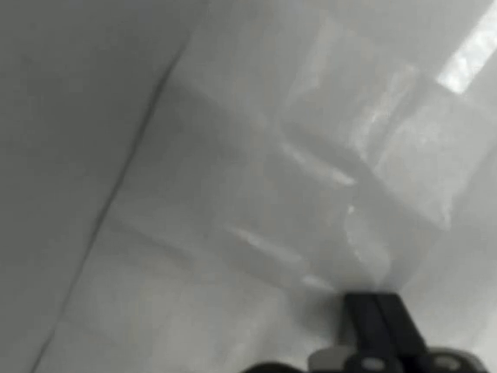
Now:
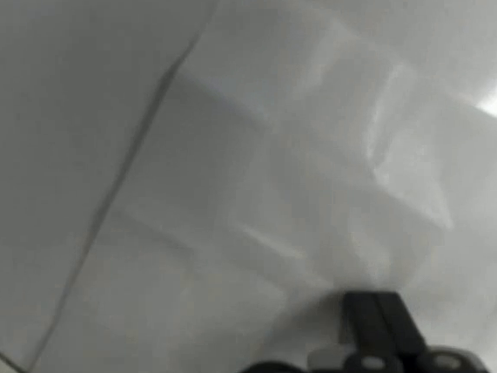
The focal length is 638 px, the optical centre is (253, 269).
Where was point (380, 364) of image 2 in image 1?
on the gripper
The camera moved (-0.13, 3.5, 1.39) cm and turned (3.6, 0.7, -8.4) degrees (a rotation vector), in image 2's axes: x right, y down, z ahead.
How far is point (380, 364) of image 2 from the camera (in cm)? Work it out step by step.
Same point in image 1: it moves with the camera, so can't triangulate
Depth by eye ≈ 12.7 cm
